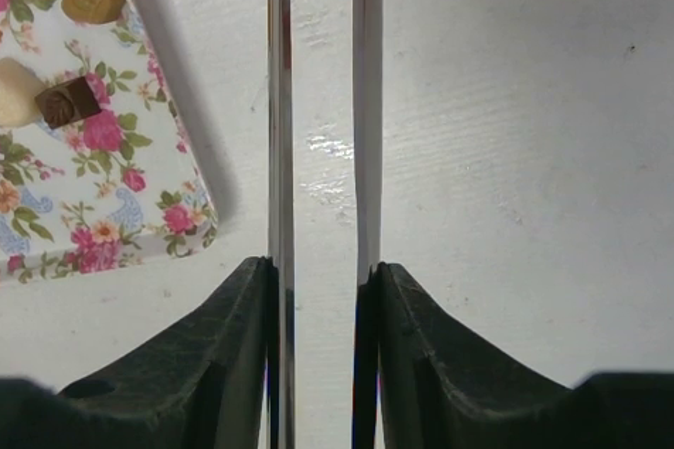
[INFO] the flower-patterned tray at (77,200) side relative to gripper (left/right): left
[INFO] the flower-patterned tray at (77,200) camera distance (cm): 34
